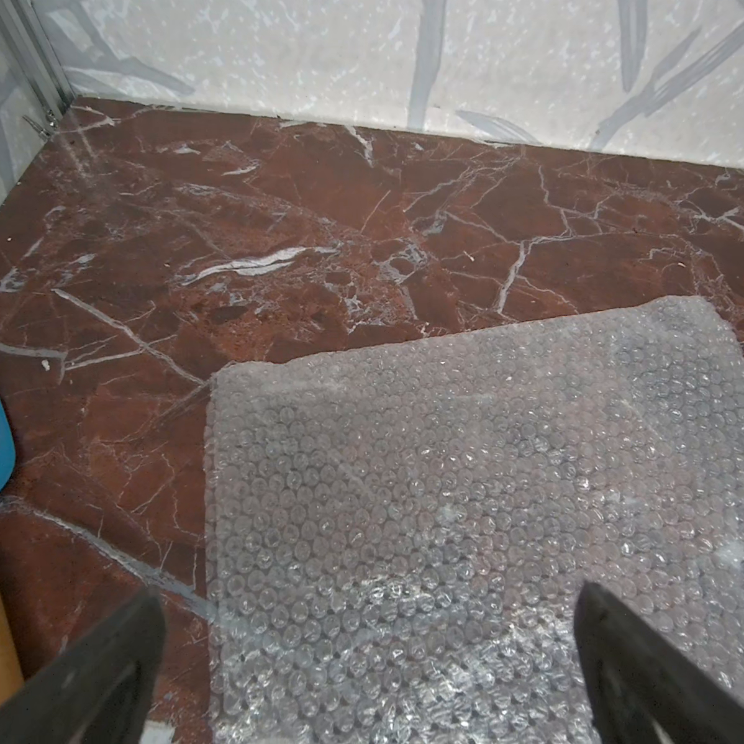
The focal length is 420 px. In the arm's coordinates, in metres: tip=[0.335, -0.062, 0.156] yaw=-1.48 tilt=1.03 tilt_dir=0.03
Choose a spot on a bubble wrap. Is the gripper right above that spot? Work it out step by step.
Bubble wrap: pixel (433, 479)
Spot straight below the gripper: (342, 631)
Error right in the picture ≈ 0.055 m
Error up in the picture ≈ 0.076 m
Picture right, in the arm's axes = (cos(yaw), sin(yaw)) = (cos(-1.48), sin(-1.48)) = (0.091, -0.996)
Picture up, in the arm's axes = (-sin(yaw), cos(yaw)) = (0.996, 0.091)
Move = error right * picture right + error up * picture up = 0.055 * (0.091, -0.996) + 0.076 * (0.996, 0.091) = (0.081, -0.048) m
Target = tip + move = (0.335, -0.062) + (0.081, -0.048) = (0.416, -0.110) m
Distance to move = sqrt(0.081^2 + (-0.048)^2) = 0.094 m
Lined up (within 0.02 m)? 0.094 >= 0.02, so no
